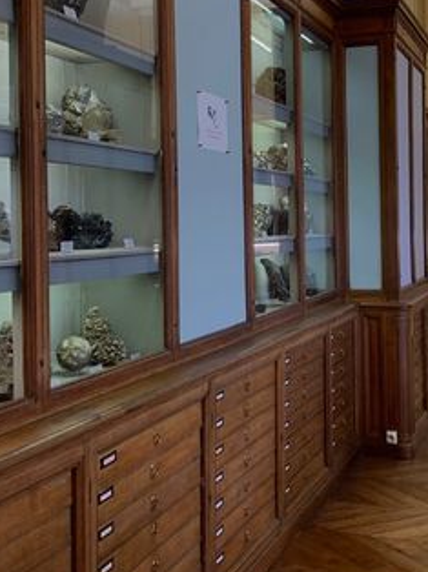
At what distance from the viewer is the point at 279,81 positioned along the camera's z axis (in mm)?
4690

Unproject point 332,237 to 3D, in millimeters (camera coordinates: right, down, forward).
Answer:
(766, -313, 5650)

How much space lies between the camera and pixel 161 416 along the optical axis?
280cm

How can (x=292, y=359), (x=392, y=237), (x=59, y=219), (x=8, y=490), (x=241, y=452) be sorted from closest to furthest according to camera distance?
(x=8, y=490) < (x=59, y=219) < (x=241, y=452) < (x=292, y=359) < (x=392, y=237)

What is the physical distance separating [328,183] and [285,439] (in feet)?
6.81

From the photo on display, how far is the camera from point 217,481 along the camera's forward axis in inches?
131

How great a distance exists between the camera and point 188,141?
10.9 feet

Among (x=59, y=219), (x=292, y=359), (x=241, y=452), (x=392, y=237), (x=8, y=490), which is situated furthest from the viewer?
(x=392, y=237)

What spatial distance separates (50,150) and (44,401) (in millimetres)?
705

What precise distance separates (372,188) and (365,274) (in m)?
0.57

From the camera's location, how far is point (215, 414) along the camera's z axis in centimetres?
327

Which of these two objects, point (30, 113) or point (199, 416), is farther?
point (199, 416)

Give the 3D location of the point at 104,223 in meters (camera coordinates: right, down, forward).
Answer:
(-0.36, -0.21, 2.93)

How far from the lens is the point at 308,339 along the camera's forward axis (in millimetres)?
4468

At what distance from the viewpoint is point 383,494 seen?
4.99 metres

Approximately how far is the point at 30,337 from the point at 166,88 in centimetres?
121

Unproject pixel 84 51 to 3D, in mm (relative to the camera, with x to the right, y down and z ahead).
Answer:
(-403, -733, 2754)

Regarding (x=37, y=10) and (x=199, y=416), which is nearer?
(x=37, y=10)

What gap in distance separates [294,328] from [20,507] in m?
2.43

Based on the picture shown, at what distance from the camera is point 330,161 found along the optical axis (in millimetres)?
5642

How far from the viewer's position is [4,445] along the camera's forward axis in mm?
2124

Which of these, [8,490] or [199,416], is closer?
[8,490]

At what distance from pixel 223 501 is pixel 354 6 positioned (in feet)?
11.6
